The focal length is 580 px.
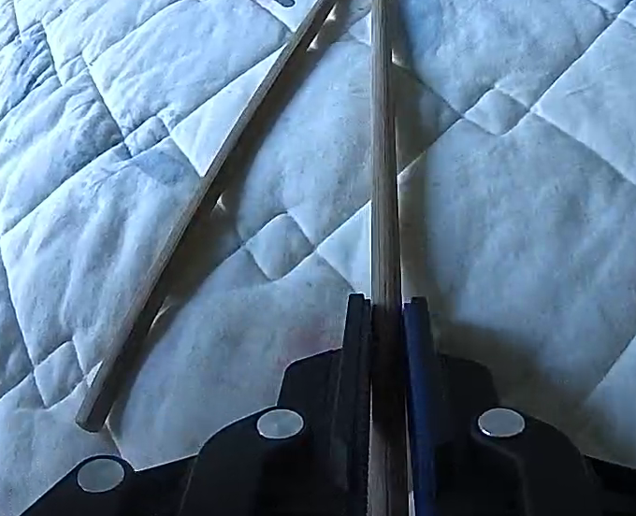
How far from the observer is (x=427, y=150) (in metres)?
0.17

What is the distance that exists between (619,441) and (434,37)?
14.7 centimetres

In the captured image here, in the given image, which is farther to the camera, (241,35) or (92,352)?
(241,35)

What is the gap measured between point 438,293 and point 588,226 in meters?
0.04

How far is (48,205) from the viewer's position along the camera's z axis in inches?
7.80

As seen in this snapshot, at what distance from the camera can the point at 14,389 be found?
0.519ft

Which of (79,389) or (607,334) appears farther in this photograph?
(79,389)

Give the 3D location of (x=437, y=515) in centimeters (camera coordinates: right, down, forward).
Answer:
(1.5, 3.6, 7.2)

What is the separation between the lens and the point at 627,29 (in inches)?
6.68

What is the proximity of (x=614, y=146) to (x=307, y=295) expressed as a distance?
96mm

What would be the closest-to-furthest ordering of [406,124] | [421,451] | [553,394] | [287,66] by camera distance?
1. [421,451]
2. [553,394]
3. [406,124]
4. [287,66]

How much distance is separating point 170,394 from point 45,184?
0.360ft

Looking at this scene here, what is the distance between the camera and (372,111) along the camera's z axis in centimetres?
17.5

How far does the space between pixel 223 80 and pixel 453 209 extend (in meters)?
0.11

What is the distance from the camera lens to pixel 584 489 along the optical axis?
6.7 centimetres

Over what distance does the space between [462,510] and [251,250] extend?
4.16 inches

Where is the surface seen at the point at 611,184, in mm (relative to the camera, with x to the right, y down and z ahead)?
(79, -18, 142)

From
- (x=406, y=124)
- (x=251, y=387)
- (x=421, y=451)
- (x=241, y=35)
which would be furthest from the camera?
(x=241, y=35)

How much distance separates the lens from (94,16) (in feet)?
0.89

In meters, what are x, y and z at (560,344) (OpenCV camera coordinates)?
(0.055, 0.021, 0.125)

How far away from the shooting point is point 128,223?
0.588 ft

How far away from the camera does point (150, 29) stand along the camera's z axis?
24.5cm

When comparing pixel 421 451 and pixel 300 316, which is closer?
pixel 421 451
